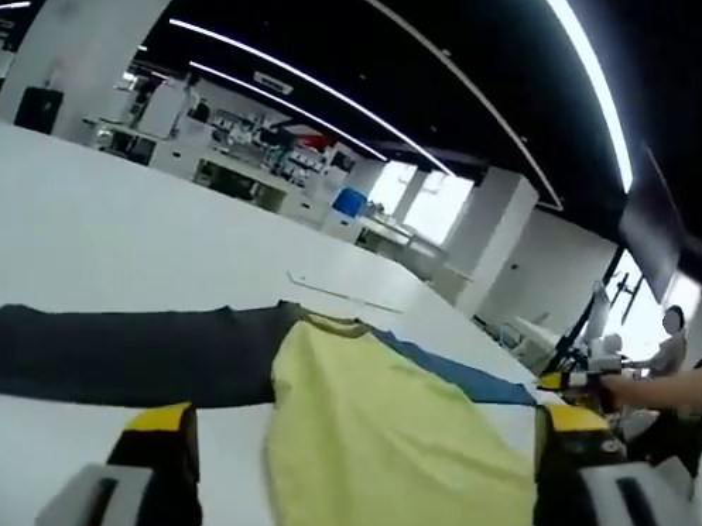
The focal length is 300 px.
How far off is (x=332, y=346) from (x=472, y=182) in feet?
19.257

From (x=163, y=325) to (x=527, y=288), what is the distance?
5437mm

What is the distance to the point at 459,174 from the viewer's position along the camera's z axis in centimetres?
565.4

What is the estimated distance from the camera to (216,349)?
27.5 cm

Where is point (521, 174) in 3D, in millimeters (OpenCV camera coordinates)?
(2802, -1524, 4192)

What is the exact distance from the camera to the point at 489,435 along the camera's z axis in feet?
1.115

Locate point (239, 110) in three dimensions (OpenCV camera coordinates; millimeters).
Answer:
(-2494, -3414, 5668)

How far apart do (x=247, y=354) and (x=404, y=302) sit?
0.586m

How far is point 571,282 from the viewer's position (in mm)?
3945

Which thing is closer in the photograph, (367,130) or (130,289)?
(130,289)

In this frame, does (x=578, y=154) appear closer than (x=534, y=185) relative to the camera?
Yes

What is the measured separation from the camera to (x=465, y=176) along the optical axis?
18.288 ft

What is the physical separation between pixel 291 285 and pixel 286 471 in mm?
390

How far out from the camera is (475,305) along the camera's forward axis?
181.57 inches

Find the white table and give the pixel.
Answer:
(68, 250)

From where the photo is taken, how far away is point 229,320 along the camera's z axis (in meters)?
0.333

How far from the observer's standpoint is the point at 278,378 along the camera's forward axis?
0.885 feet

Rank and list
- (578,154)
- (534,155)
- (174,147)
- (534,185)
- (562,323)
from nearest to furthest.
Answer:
1. (174,147)
2. (578,154)
3. (534,155)
4. (562,323)
5. (534,185)
